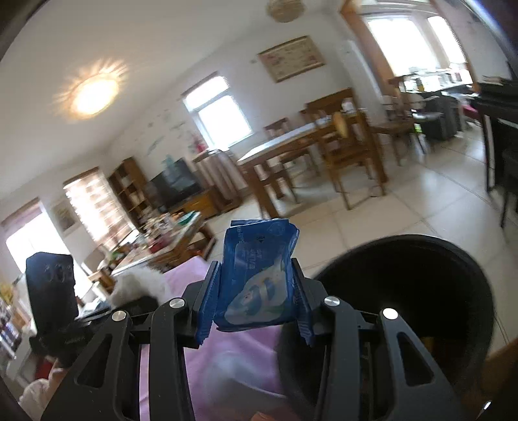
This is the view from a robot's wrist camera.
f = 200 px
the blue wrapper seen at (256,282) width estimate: 44 millimetres
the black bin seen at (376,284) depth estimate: 294 millimetres
